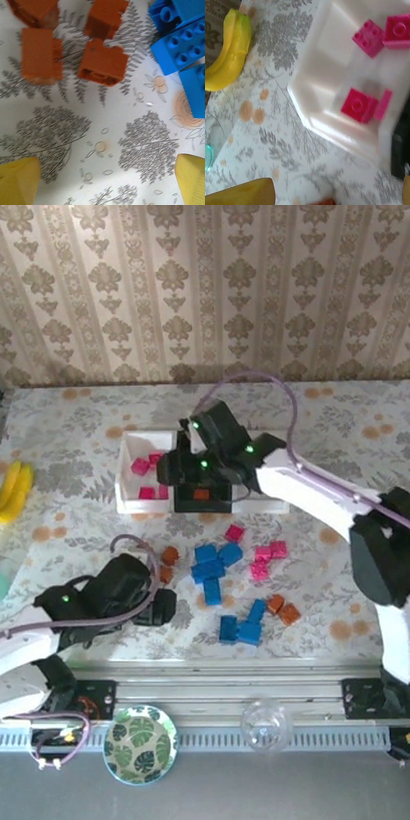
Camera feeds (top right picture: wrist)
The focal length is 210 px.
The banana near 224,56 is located 39.1 centimeters from the end effector's fingertips.
